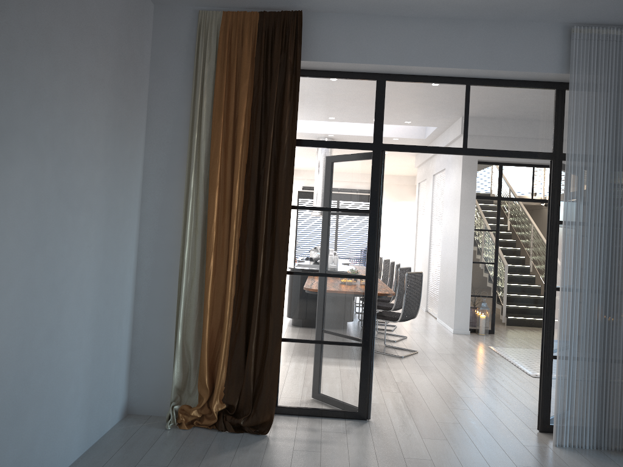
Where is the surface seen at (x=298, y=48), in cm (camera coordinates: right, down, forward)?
(-9, -124, 392)

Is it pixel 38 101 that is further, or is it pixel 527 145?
pixel 527 145

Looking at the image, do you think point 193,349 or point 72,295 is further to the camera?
point 193,349

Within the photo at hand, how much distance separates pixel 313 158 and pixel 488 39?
1578 millimetres

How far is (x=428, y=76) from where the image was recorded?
13.8 feet

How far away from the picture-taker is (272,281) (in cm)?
383

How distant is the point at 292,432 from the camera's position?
12.5 feet

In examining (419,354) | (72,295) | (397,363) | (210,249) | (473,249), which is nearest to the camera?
(72,295)

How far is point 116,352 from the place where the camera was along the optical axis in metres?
3.73

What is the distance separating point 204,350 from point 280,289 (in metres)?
0.70

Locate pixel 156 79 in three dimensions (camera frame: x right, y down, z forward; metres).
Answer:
(-1.17, -1.06, 4.06)

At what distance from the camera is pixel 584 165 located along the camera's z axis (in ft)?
12.9

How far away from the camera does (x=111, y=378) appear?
366cm

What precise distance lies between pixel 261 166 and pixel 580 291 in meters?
2.48

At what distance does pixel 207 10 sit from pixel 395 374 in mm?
3905

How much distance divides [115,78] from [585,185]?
3.34 meters

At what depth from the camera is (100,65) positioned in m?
3.22

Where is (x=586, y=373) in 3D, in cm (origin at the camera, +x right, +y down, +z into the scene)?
(197, 110, 386)

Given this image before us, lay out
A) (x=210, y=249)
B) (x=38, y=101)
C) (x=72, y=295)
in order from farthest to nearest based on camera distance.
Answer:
(x=210, y=249) > (x=72, y=295) > (x=38, y=101)

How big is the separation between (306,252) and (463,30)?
2.05 m

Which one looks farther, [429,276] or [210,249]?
[429,276]

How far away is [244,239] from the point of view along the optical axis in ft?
12.8

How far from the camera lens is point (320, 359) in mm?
4193
